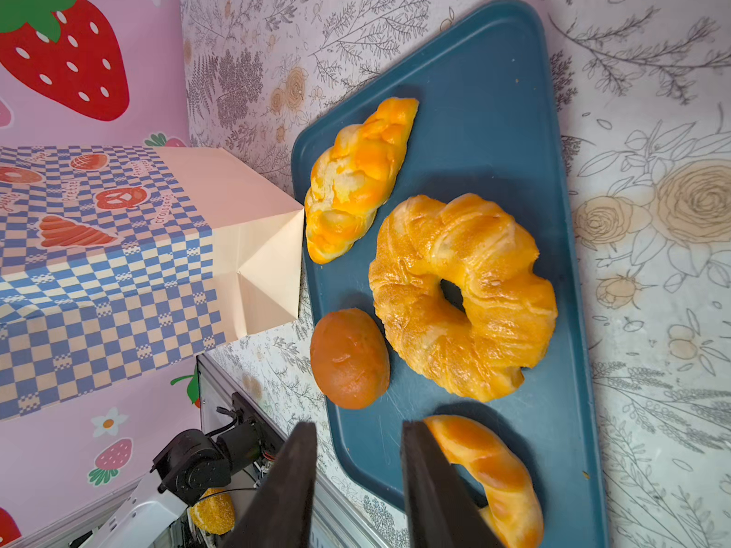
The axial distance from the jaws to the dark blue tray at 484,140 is 7 in.
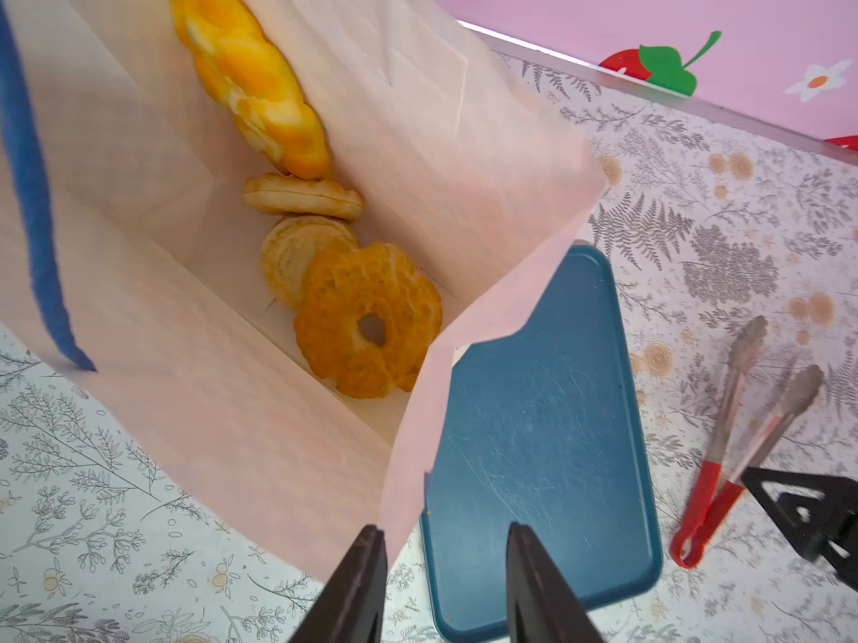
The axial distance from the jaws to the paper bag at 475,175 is 5 in.
